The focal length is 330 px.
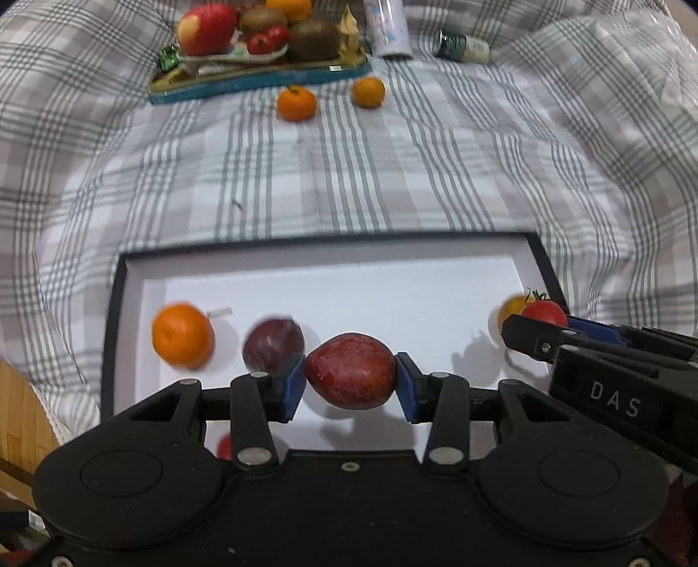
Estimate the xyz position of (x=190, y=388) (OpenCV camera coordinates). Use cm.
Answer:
(-4.8, 3.2, 8.6)

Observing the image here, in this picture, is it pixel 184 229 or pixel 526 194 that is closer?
pixel 184 229

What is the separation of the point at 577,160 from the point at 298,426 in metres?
0.453

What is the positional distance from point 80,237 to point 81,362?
131 mm

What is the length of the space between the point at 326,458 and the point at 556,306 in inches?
6.06

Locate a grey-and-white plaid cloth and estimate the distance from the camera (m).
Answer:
(392, 174), 0.300 m

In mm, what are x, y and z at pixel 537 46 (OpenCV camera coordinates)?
(325, -412, 380)

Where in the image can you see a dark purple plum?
(273,344)

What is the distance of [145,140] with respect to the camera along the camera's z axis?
0.304 meters

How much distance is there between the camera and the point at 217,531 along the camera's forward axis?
0.127 ft

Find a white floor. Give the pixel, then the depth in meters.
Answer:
(331,279), 0.247 meters

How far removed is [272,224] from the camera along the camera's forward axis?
0.855 ft

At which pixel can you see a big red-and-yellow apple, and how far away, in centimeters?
[204,29], 26.2 centimeters

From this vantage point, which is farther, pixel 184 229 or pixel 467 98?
pixel 467 98

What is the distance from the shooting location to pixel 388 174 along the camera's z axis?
0.982ft

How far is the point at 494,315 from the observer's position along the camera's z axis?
0.822 ft

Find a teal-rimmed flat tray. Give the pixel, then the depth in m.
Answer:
[261, 80], 0.343 m

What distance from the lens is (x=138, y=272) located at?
212 mm

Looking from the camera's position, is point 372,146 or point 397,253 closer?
point 397,253

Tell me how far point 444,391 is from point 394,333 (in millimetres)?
144

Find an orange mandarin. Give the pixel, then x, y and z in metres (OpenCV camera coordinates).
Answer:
(183, 336), at (-0.103, 0.032, 0.179)

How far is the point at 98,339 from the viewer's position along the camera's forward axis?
200 millimetres

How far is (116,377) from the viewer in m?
0.167
